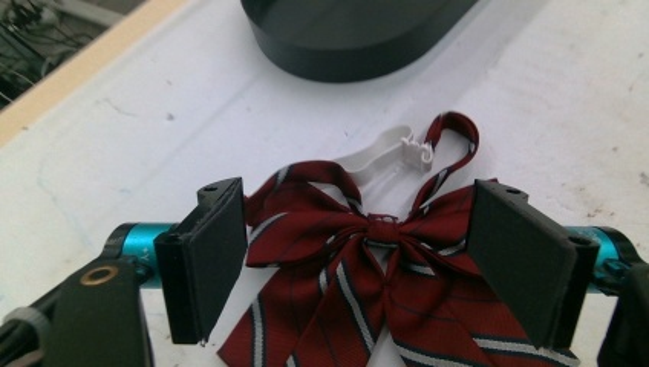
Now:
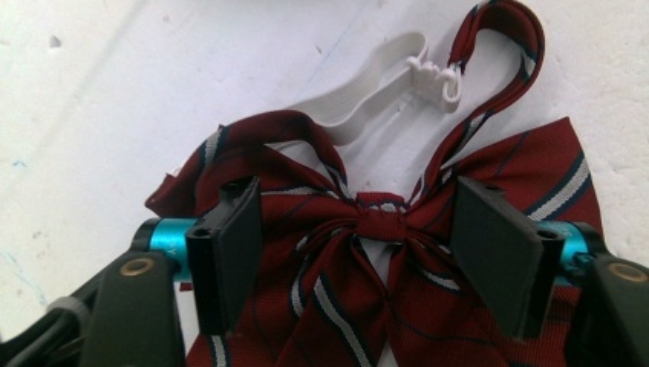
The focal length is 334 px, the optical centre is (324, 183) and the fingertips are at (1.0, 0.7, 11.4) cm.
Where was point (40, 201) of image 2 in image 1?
[134, 217]
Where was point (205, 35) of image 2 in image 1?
[273, 120]
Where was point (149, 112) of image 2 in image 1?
[227, 163]
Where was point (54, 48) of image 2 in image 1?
[168, 120]
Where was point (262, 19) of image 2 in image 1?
[311, 113]
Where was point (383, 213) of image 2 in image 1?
[384, 223]
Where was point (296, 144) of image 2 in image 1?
[328, 186]
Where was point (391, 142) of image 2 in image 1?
[389, 190]
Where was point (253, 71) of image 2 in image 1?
[302, 143]
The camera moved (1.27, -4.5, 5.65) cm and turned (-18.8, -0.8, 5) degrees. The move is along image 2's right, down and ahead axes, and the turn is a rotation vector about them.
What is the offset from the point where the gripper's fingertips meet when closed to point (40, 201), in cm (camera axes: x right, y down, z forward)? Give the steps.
Same point in image 1: (134, 217)
Lens distortion: small
Without the rotation = (134, 217) rotated by (18.8, 0.8, -5) degrees = (137, 123)
Parallax in x = 137 - 40 = 97 px
Pixels from centre = 137 - 324 = -187 px
Depth = (focal length * move right - pixels from centre * move ahead) / parallax = (334 * 1.27 - (-187) * 5.65) / 97 = (424.18 - (-1056.55)) / 97 = 1480.73 / 97 = 15.3 cm
Right of the camera ≈ -13.2 cm
Down from the camera ≈ 0.8 cm
From the fingertips = (right, down, depth) - fingertips = (-13.2, 0.8, 15.3) - (1.0, 0.7, 11.4) = (-14.2, 0.1, 3.9) cm
Between the fingers? no
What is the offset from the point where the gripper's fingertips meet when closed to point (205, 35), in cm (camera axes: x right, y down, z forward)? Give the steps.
Same point in image 1: (273, 120)
Lens distortion: small
Without the rotation = (273, 120) rotated by (18.8, 0.8, -5) degrees = (261, 0)
Parallax in x = 261 - 205 = 56 px
Pixels from centre = 261 - 324 = -63 px
Depth = (focal length * move right - pixels from centre * move ahead) / parallax = (334 * 1.27 - (-63) * 5.65) / 56 = (424.18 - (-355.95)) / 56 = 780.13 / 56 = 13.9 cm
Right of the camera = (x - centre x) * depth / focal length = (205 - 324) * 13.9 / 334 = -5.0 cm
Down from the camera = (y - centre y) * depth / focal length = (35 - 183) * 13.9 / 334 = -6.2 cm
From the fingertips = (right, down, depth) - fingertips = (-5.0, -6.2, 13.9) - (1.0, 0.7, 11.4) = (-6.0, -6.9, 2.5) cm
Between the fingers? no
